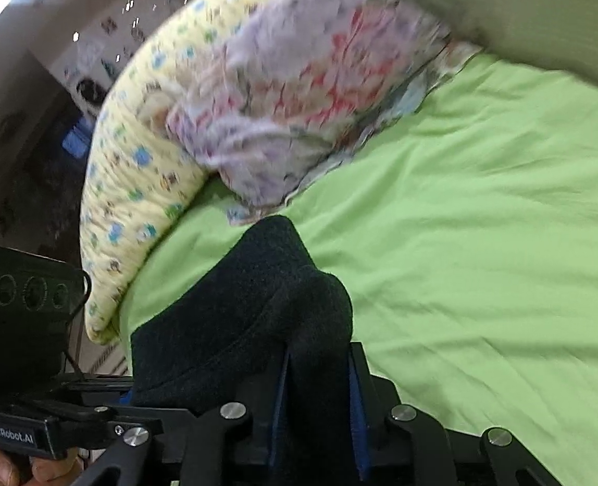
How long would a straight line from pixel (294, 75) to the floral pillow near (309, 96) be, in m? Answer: Somewhere around 0.033 meters.
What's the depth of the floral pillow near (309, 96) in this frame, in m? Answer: About 0.356 meters.
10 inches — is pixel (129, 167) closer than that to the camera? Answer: nope
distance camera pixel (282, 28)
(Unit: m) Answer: The camera is 0.328 meters from pixel (282, 28).
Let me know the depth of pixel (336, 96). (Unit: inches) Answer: The depth is 14.0 inches.
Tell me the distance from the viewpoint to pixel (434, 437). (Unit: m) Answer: Close to 0.063 meters.
